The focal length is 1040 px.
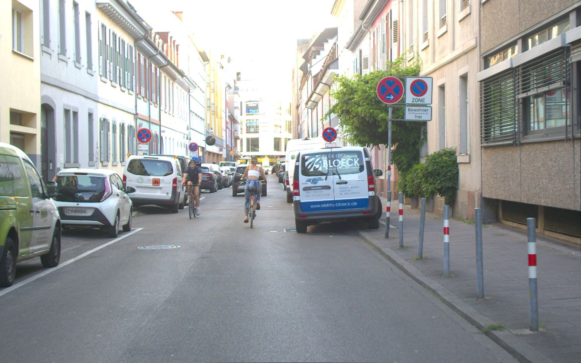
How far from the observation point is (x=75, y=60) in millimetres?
35025

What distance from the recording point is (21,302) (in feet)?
36.8

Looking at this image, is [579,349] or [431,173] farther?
[431,173]

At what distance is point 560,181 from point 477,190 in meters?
7.14

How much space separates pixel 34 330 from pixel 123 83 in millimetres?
37028

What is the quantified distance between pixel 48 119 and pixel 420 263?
17.7 metres

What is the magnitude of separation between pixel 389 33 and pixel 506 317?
109 ft

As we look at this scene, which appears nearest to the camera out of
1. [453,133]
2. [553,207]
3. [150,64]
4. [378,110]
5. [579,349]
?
[579,349]

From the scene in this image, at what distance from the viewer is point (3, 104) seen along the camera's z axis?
85.1 feet

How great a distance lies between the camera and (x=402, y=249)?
57.6 feet

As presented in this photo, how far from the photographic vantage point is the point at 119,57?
44.8 metres

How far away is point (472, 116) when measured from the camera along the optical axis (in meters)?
25.3

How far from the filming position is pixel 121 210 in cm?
2190

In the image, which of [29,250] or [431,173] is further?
[431,173]

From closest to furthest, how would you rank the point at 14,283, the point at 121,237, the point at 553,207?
1. the point at 14,283
2. the point at 553,207
3. the point at 121,237

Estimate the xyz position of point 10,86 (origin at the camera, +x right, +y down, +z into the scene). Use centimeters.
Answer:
(-698, -227, 2605)

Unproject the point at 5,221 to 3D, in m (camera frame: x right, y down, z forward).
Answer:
(-3.39, 0.52, 12.41)

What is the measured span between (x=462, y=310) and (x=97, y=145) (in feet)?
97.9

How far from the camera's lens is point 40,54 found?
1162 inches

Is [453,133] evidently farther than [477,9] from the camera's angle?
Yes

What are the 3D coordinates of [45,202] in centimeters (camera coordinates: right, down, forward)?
(-335, 34, 1431)

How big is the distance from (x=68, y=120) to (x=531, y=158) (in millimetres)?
18965

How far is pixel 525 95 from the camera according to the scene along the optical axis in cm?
1910
